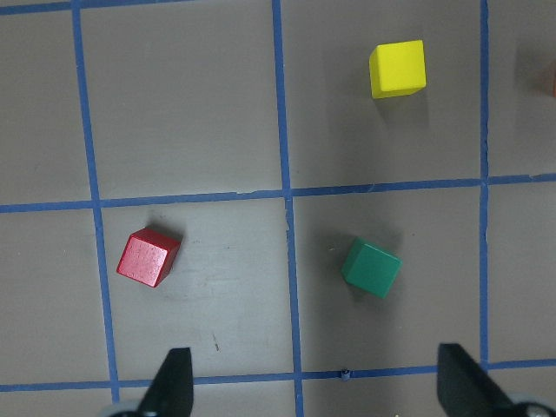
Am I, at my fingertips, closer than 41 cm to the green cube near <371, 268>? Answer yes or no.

yes

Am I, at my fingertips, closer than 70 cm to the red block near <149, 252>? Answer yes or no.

yes

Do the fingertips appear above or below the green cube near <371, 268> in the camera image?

below

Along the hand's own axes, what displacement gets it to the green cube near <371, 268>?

8.8 cm to the right; 4.2 cm down; 29.3 cm forward

